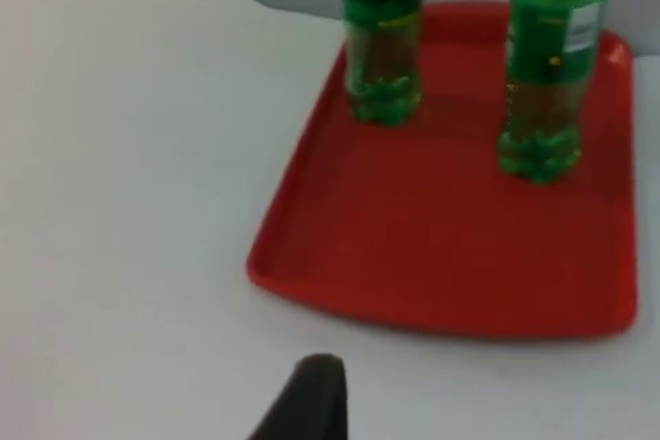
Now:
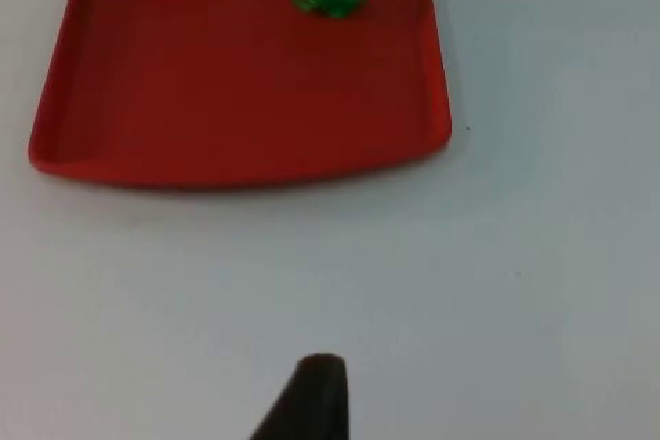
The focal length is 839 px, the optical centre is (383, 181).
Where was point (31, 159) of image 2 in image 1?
[247, 269]
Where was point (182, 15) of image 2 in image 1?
[397, 160]
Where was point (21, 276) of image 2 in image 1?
[220, 376]
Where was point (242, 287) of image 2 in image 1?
[411, 431]
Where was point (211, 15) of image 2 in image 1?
[423, 164]
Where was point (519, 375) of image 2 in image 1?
out of view
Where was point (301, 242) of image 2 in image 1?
[473, 398]
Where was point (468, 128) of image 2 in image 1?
[655, 317]
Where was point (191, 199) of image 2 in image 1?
[377, 334]
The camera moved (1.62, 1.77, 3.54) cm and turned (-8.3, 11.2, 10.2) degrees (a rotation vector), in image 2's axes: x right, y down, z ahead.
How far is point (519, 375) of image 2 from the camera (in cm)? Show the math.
Same point in image 1: out of view, so can't triangulate
Estimated depth ≈ 42.2 cm
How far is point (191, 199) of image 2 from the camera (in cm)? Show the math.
Same point in image 1: (377, 334)
Lens distortion: small
Without the rotation = (377, 334) rotated by (8.3, -11.2, -10.2) degrees = (229, 226)
Parallax in x = 229 - 191 = 38 px
Pixels from centre = 229 - 383 = -154 px
Depth = (focal length * move right - pixels from centre * move ahead) / parallax = (839 * 1.62 - (-154) * 3.54) / 38 = (1359.18 - (-545.16)) / 38 = 1904.34 / 38 = 50.1 cm
